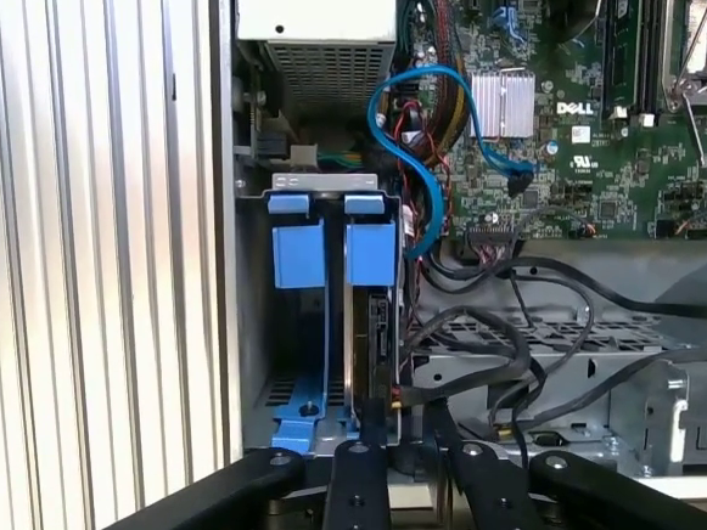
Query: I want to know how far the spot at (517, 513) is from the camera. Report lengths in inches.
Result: 3.2 inches
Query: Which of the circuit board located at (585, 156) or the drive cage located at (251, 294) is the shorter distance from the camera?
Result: The drive cage
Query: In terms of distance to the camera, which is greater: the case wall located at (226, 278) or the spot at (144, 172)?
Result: The spot at (144, 172)
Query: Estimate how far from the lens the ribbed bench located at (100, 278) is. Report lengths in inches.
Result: 14.0 inches
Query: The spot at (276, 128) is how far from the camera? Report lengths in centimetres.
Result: 23.5 centimetres
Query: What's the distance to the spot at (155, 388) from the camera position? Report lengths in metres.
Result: 0.364 metres
